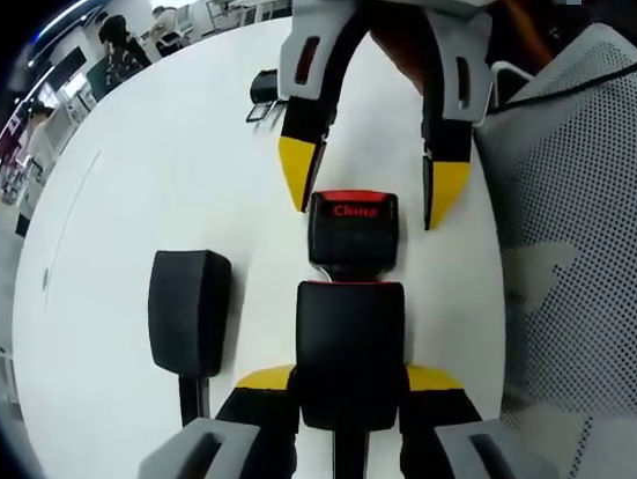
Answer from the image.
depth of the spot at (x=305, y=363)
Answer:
Approximately 9.9cm.
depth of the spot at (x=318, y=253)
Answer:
Approximately 12.6cm.
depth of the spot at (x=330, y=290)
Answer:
Approximately 10.8cm.
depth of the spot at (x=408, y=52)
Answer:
Approximately 10.7cm.
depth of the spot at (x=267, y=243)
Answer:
Approximately 15.7cm.
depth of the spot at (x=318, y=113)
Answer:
Approximately 11.2cm.
